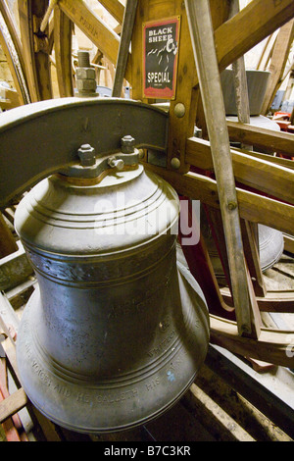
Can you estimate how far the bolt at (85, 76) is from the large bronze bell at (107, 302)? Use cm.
72.8 cm
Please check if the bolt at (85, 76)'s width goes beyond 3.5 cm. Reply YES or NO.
YES
